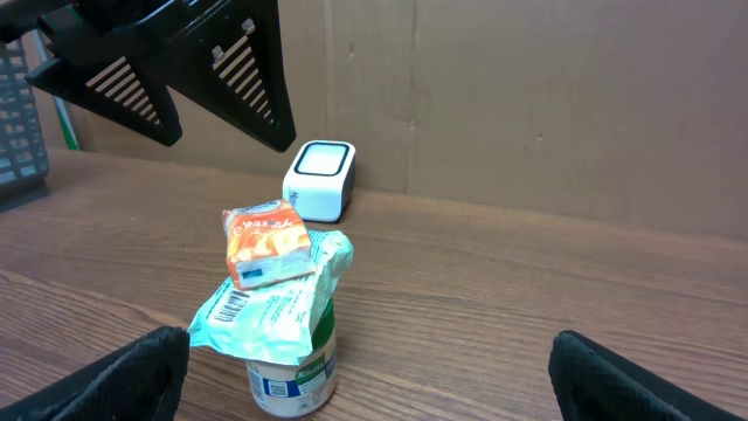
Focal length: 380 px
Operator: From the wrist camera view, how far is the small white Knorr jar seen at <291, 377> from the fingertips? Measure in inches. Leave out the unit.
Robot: 7.2
